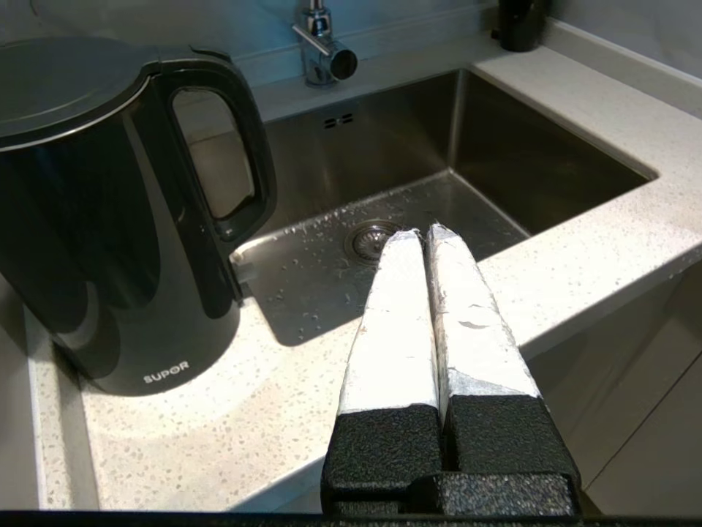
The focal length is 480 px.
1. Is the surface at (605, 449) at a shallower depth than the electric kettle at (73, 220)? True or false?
False
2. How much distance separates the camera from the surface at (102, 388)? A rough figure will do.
Its depth is about 38 centimetres.
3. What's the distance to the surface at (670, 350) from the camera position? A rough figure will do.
66 centimetres from the camera.
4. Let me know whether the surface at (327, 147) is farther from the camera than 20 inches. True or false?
True
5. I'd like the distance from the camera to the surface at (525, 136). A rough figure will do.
It's about 75 centimetres away.
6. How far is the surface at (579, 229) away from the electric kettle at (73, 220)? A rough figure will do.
Roughly 46 centimetres in a straight line.
